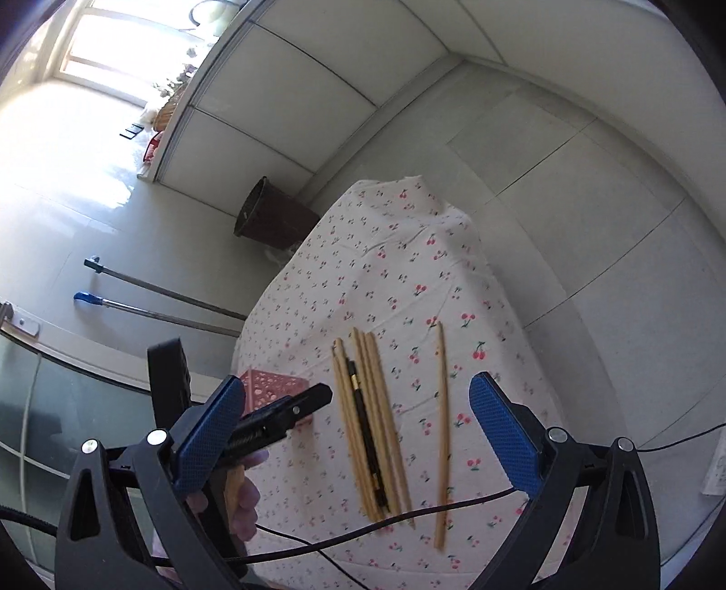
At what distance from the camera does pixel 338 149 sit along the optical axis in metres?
1.081

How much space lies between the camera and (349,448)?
31.8cm

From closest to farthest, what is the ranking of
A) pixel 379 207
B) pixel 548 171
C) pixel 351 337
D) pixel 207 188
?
pixel 351 337 < pixel 379 207 < pixel 548 171 < pixel 207 188

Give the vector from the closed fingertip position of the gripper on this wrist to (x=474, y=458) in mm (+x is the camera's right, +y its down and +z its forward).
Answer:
(105, 108, 80)

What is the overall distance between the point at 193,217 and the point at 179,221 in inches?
3.29

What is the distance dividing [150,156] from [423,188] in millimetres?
1265

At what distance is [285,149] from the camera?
40.17 inches

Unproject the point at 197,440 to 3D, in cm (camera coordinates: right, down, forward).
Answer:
(-5.0, 4.3, 6.8)

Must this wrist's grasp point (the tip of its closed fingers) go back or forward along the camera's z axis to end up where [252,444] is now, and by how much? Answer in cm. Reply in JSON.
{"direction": "forward", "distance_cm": 2.9}

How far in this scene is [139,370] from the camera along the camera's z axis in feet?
1.676

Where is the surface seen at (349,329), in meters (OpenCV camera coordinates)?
(-0.012, 0.042, 0.390)

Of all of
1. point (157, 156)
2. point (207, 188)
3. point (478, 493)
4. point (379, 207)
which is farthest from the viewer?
point (207, 188)

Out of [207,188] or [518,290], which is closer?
[518,290]

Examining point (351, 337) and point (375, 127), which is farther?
point (375, 127)

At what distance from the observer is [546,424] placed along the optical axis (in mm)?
178

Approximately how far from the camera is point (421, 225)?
14.15 inches

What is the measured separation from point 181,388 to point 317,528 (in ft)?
1.030

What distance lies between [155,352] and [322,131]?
43.58 inches

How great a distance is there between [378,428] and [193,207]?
123.3 centimetres

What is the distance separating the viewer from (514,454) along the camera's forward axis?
0.228ft

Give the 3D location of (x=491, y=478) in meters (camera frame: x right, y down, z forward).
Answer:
(0.118, 0.158, 0.189)

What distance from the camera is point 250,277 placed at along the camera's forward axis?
1120 millimetres

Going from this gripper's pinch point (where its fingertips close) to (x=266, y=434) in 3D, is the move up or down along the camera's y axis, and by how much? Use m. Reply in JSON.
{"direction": "down", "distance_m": 0.053}

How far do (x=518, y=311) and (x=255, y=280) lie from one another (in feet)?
3.264

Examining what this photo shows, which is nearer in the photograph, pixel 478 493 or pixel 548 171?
pixel 478 493

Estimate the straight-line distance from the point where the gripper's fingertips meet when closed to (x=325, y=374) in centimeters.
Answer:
28.7

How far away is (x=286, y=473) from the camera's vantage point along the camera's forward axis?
15.52 inches
